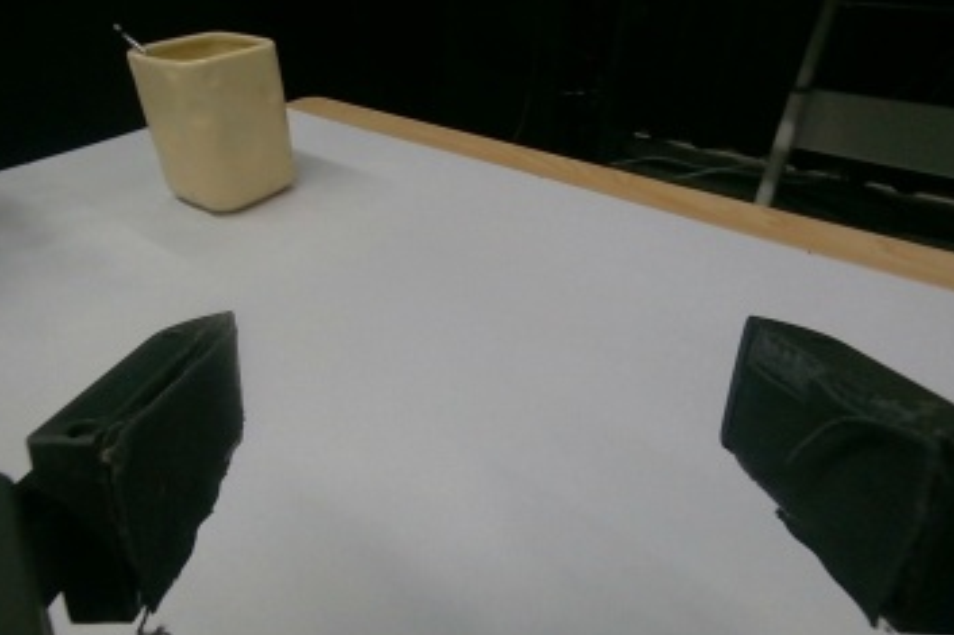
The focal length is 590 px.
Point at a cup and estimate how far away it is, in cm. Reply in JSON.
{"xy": [214, 120], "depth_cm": 39.6}
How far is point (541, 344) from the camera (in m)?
0.309
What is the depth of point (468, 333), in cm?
31.8
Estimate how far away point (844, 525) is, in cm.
7.0
